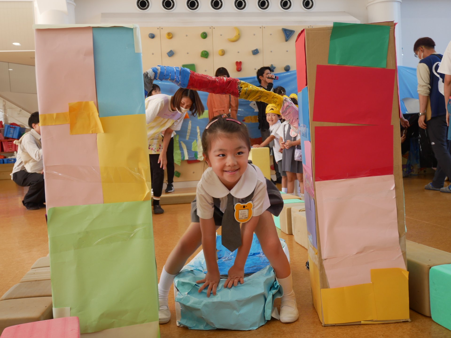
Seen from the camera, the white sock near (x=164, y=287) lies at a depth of 7 feet.
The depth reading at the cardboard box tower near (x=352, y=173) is 7 feet.
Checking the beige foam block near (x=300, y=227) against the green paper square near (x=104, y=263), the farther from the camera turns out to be the beige foam block.
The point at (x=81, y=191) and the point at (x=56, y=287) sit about 1 foot from each other.
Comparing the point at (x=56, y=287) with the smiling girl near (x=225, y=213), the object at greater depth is the smiling girl near (x=225, y=213).
